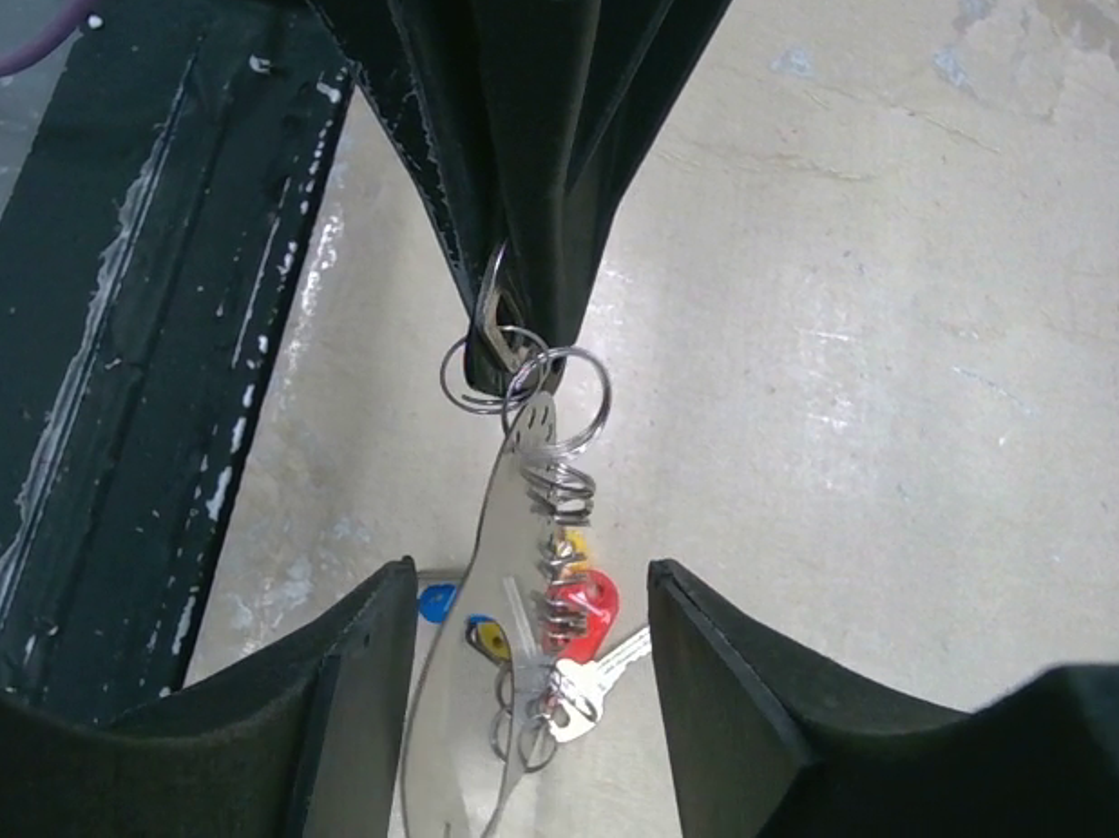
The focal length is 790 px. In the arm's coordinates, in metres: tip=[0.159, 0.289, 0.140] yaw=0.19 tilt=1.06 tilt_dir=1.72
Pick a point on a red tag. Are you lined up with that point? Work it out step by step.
Red tag: pixel (600, 594)
Going straight down, the gripper lands at: (515, 581)
Error right in the image ≈ 0.029 m
Error up in the image ≈ -0.004 m
Image right, in the arm's axes = (cos(yaw), sin(yaw)) = (cos(0.19), sin(0.19)) = (0.982, 0.189)
Image up, in the arm's axes = (-sin(yaw), cos(yaw)) = (-0.189, 0.982)
Move = error right * image right + error up * image up = 0.029 * (0.982, 0.189) + (-0.004) * (-0.189, 0.982) = (0.029, 0.002) m
New position = tip + move = (0.159, 0.289) + (0.029, 0.002) = (0.188, 0.291) m
Distance to move = sqrt(0.029^2 + 0.002^2) = 0.029 m
Lined up (within 0.02 m)? 0.029 >= 0.02, so no
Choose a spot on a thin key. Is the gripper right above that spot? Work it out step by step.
Thin key: pixel (583, 679)
Going straight down, the gripper lands at: (515, 581)
Error right in the image ≈ 0.023 m
Error up in the image ≈ -0.033 m
Image right, in the arm's axes = (cos(yaw), sin(yaw)) = (cos(0.19), sin(0.19)) = (0.982, 0.189)
Image up, in the arm's axes = (-sin(yaw), cos(yaw)) = (-0.189, 0.982)
Move = error right * image right + error up * image up = 0.023 * (0.982, 0.189) + (-0.033) * (-0.189, 0.982) = (0.029, -0.028) m
New position = tip + move = (0.159, 0.289) + (0.029, -0.028) = (0.188, 0.261) m
Distance to move = sqrt(0.029^2 + (-0.028)^2) = 0.040 m
Lined up (within 0.02 m)? 0.040 >= 0.02, so no
